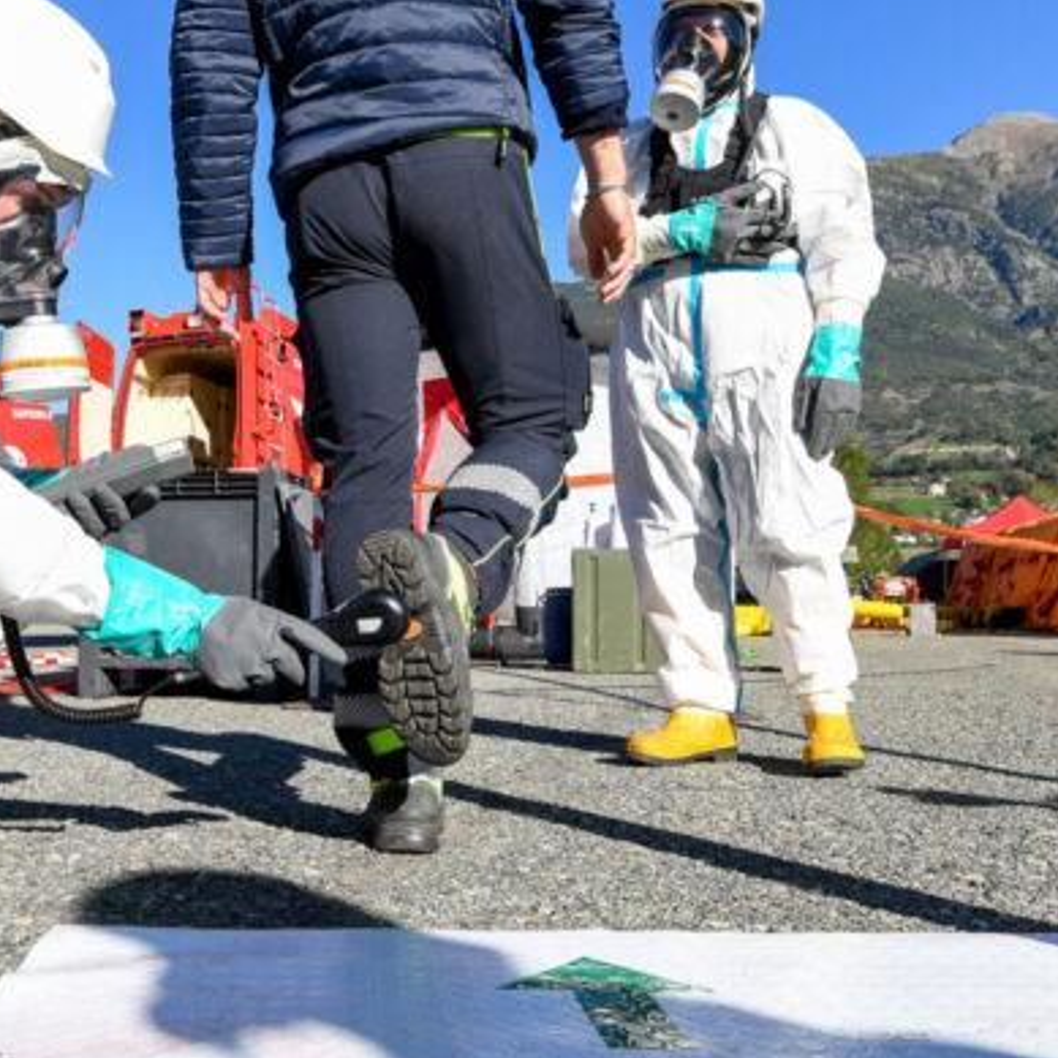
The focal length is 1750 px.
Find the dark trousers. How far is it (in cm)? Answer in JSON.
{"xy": [441, 297], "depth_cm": 248.6}
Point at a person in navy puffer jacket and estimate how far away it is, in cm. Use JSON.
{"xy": [406, 153], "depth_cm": 244.8}
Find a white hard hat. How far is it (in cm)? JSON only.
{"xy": [12, 66], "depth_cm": 218.5}
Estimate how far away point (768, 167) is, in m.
3.417
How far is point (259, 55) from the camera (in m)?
2.689
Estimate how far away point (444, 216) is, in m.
2.420
